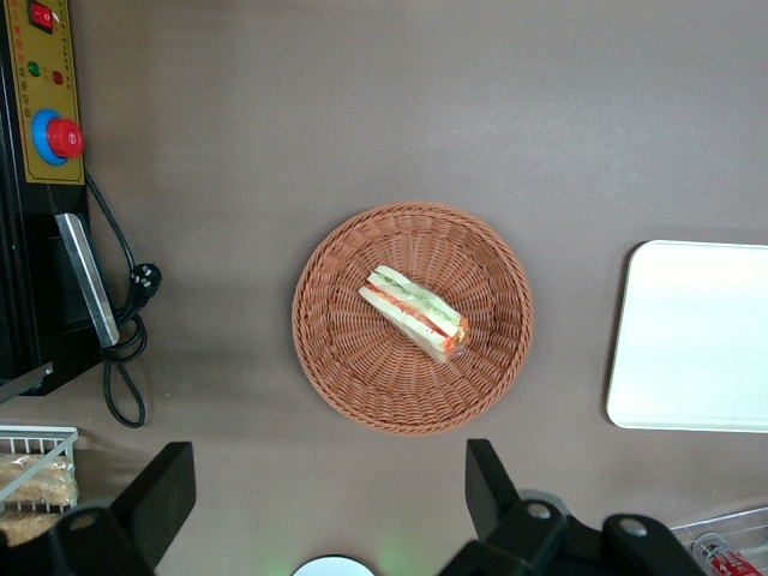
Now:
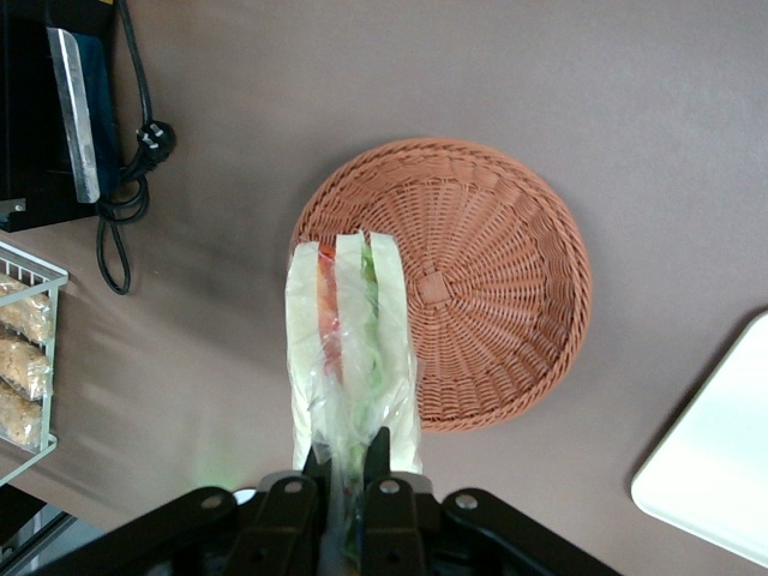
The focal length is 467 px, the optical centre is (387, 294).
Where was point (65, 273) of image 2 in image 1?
[73, 429]
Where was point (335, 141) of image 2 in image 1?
[298, 233]
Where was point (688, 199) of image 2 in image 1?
[558, 194]
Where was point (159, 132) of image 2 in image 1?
[148, 272]
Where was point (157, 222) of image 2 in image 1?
[159, 349]
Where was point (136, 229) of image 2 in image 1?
[138, 363]
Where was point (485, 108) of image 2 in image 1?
[403, 176]
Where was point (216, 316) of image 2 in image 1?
[234, 412]
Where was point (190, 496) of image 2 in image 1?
on the gripper
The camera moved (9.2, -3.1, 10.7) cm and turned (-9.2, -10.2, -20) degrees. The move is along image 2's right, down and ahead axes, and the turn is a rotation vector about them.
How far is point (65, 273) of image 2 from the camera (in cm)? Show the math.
In image 1: (73, 429)
Lens distortion: small
Corrected for the turn = (73, 429) rotated by (9.2, 10.2, 20) degrees = (173, 255)
Disparity in x = 173 − 65 = 108 px
Pixels from centre = 173 − 387 = -214 px
Depth = (focal length × move right − pixels from centre × move ahead) / disparity = (467 × 9.2 − (-214) × 10.7) / 108 = (4296.4 − (-2289.8)) / 108 = 6586.2 / 108 = 61.0 cm
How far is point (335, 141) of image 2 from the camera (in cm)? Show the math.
In image 1: (298, 233)
Lens distortion: small
Corrected for the turn = (298, 233) rotated by (9.2, 10.2, 20) degrees = (419, 144)
Disparity in x = 419 − 335 = 84 px
Pixels from centre = 419 − 387 = 32 px
Depth = (focal length × move right − pixels from centre × move ahead) / disparity = (467 × 9.2 − 32 × 10.7) / 84 = (4296.4 − 342.4) / 84 = 3954 / 84 = 47.1 cm
